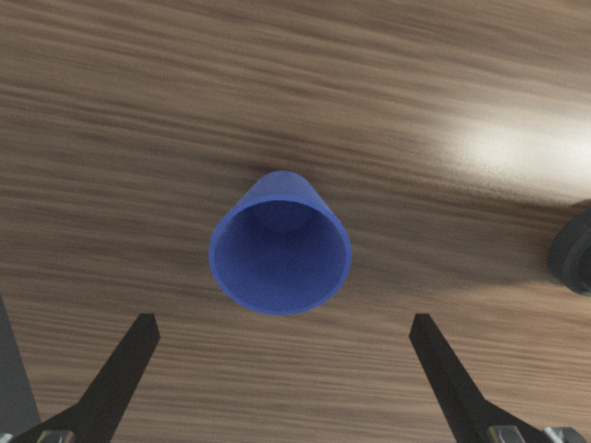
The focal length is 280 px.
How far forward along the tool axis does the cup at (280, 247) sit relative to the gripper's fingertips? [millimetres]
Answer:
110mm or so.
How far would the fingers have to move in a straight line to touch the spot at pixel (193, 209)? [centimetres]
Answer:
Something like 15.6cm.
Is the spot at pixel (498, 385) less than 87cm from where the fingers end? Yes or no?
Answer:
Yes
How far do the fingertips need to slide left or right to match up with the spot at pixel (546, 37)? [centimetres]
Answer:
17.0cm right.
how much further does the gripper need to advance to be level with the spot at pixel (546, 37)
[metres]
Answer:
Around 0.141m to go.
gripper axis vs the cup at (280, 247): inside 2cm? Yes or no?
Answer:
No
